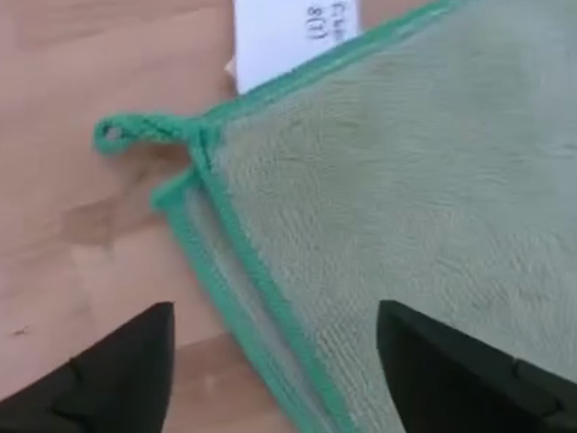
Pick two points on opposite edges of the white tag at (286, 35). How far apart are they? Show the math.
Actual size ≈ 3.5 cm
Edges: (236, 36), (357, 34)
Size in the image = √((357 − 236)² + (36 − 34)²) = 121 px
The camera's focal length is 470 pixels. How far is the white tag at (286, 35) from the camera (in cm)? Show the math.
Depth = focal length × actual size / size in the image = 470 × 3.5 / 121 = 13.6 cm
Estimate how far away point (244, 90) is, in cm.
13.3
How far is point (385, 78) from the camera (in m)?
0.14
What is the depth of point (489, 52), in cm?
13.7
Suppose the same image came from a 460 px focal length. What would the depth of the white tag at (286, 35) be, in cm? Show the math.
Depth = focal length × actual size / size in the image = 460 × 3.5 / 121 = 13.3 cm
